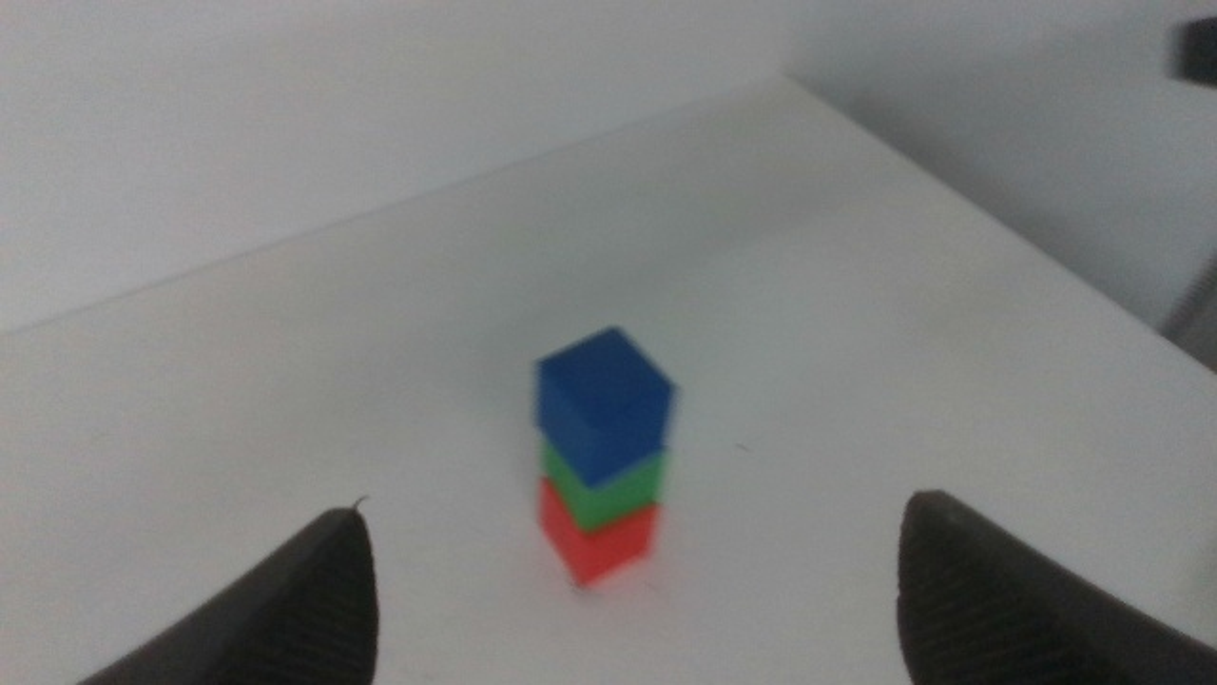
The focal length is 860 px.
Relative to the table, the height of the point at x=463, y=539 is 0.0cm.
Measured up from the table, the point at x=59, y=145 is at 11.9cm.
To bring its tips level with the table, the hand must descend 35.4cm.
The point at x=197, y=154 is 8.4cm above the table.
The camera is 46.2cm above the table.
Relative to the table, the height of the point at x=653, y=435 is 11.7cm.
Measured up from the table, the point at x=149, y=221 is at 4.4cm.
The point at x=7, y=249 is 6.1cm above the table.
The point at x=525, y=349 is 0.0cm above the table.
